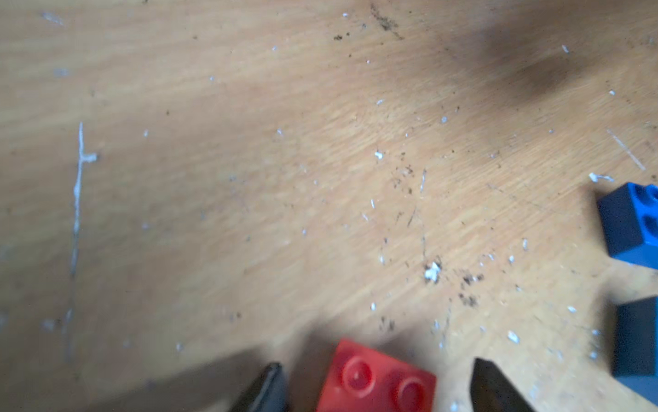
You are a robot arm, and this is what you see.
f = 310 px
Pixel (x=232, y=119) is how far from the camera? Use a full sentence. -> In this image, the depth of pixel (x=232, y=119) is roughly 14 centimeters.
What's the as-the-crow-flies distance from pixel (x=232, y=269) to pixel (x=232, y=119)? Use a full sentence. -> The estimated distance from pixel (x=232, y=119) to pixel (x=232, y=269) is 6 centimeters.
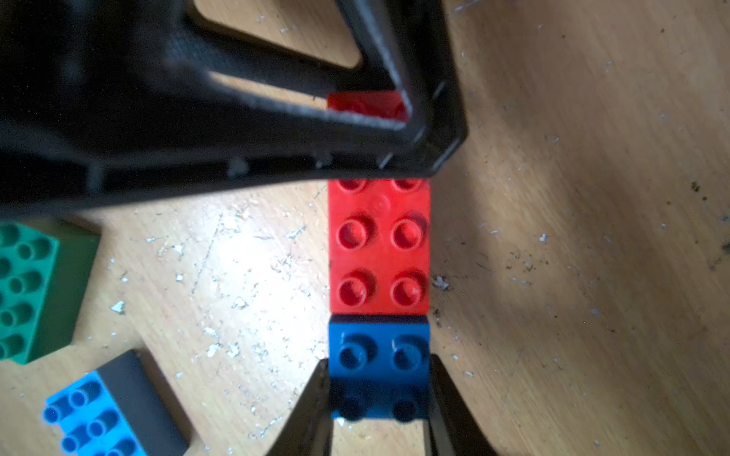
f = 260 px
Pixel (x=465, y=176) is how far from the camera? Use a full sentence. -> In this image, the depth of pixel (x=465, y=176) is roughly 13 centimeters.
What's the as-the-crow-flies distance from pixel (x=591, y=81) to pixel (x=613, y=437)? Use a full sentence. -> The estimated distance from pixel (x=613, y=437) to pixel (x=591, y=81) is 18 centimeters.
